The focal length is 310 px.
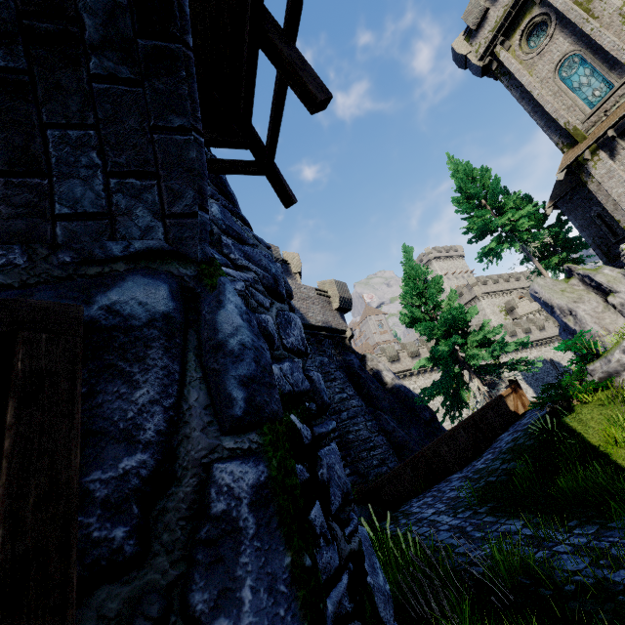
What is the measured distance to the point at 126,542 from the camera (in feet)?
2.43

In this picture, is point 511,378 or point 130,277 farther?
point 511,378

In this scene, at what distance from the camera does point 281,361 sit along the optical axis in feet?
7.83

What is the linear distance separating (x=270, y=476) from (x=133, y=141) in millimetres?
1283

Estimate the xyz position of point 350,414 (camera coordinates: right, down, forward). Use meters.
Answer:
(1.71, 4.63, 14.19)

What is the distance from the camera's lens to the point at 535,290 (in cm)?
2006

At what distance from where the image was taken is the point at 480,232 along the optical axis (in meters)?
23.1

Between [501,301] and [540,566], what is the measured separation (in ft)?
208

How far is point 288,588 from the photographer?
0.80 meters

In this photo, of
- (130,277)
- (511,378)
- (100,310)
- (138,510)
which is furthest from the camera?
(511,378)

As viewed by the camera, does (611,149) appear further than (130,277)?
Yes

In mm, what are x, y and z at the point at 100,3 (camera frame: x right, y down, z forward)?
(-743, -1081, 1093)

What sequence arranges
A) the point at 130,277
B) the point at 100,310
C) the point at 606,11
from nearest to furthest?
the point at 100,310
the point at 130,277
the point at 606,11

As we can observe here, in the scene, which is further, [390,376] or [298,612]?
[390,376]

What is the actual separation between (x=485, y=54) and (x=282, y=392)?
103 feet

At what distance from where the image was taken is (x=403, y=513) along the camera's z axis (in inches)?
352

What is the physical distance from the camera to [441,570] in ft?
13.5

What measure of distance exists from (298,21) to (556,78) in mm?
25767

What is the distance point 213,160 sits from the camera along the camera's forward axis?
345cm

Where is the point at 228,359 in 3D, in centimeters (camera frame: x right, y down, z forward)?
(-28, 15, 102)

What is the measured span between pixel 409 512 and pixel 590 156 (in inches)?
854

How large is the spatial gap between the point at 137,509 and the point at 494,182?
27269 mm

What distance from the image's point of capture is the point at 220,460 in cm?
87
